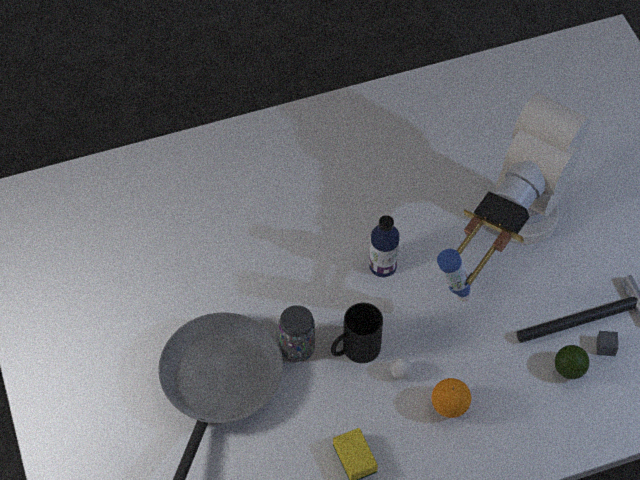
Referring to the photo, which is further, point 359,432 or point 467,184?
point 467,184

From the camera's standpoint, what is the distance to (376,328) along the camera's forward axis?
2530mm

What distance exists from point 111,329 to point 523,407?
0.826m

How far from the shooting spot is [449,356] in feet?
8.325

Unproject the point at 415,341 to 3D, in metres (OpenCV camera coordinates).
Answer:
(0.190, 0.202, 2.556)

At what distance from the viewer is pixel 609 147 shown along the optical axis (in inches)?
111.07

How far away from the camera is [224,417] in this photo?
2461mm

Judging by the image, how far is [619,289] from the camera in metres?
2.622

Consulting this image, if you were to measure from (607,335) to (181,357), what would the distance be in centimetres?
83.7

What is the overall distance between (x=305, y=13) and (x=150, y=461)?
183.4cm

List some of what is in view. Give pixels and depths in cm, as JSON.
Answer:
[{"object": "sponge", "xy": [355, 454], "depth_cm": 238.9}, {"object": "cube", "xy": [607, 343], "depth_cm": 251.3}]

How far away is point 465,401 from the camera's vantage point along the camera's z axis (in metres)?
2.420

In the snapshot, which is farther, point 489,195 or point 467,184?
point 467,184

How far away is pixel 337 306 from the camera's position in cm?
260.0

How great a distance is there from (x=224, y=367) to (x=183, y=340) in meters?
0.097

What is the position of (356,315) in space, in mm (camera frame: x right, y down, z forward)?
(71, 147, 2511)

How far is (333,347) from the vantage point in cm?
246.5

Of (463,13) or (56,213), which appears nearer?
(56,213)
